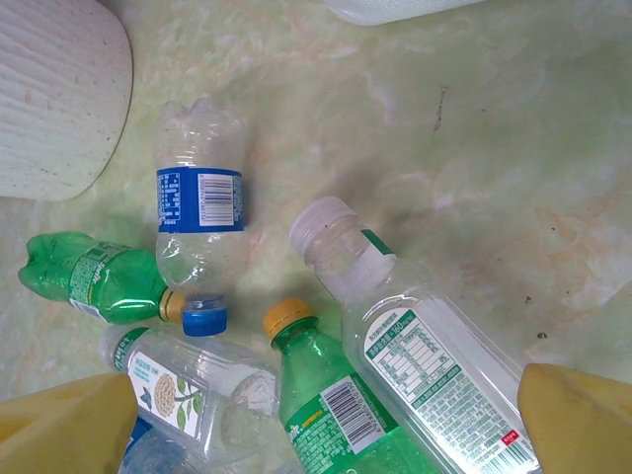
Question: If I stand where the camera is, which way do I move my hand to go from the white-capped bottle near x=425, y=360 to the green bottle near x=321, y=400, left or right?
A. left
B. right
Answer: A. left

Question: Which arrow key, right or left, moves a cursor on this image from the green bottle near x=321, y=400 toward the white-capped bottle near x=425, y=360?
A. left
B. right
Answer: B. right

